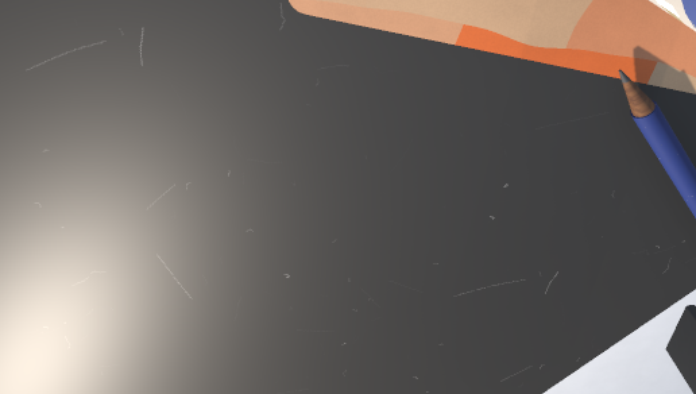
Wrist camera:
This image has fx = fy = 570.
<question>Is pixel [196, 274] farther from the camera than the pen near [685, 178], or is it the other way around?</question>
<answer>pixel [196, 274]</answer>
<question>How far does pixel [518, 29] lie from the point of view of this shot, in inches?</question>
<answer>around 8.7 in</answer>
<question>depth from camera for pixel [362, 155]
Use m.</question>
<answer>around 0.255 m</answer>
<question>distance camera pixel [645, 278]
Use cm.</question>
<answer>around 30.7 cm</answer>
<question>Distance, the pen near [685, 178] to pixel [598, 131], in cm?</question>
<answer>around 4.3 cm</answer>
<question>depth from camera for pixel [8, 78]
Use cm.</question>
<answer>around 22.7 cm</answer>
